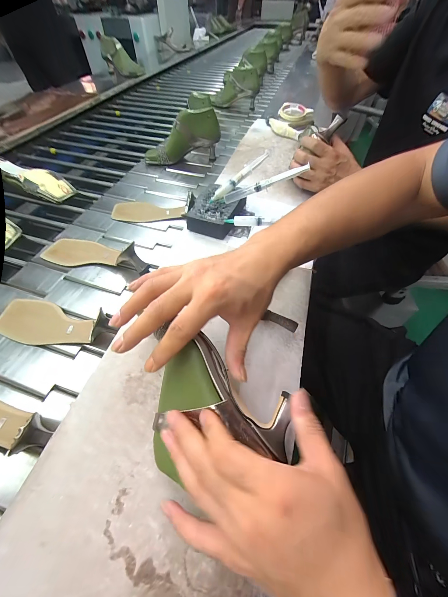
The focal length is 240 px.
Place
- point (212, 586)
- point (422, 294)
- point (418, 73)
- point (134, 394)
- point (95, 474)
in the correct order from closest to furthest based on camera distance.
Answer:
point (212, 586) < point (95, 474) < point (134, 394) < point (418, 73) < point (422, 294)

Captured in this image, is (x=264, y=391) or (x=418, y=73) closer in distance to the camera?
(x=264, y=391)

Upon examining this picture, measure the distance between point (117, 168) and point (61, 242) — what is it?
0.366 m

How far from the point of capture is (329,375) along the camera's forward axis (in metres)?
0.496

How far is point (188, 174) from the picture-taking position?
71.0cm

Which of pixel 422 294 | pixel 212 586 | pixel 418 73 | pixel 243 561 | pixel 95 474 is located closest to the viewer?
pixel 243 561

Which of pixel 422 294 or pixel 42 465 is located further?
pixel 422 294

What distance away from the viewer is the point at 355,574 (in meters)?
0.144

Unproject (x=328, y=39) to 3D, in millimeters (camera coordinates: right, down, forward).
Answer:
(184, -457, 421)

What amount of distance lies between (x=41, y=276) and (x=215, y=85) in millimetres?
1717

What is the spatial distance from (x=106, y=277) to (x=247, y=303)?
35.3cm

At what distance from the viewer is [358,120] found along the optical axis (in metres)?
1.907

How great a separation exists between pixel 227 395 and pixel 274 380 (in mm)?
92

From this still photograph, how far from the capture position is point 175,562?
0.668ft

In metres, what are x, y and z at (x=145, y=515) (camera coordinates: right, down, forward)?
(-0.073, 0.201, 0.221)

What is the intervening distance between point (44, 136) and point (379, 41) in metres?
1.033

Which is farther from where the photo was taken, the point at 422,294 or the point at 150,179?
the point at 422,294

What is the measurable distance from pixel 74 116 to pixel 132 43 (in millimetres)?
1238

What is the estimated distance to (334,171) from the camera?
48.4 cm

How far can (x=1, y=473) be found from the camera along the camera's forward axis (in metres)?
0.283

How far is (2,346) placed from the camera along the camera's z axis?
375mm

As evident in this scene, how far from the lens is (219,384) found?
0.230 meters

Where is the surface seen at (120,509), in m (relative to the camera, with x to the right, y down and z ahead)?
(-0.097, 0.198, 0.224)
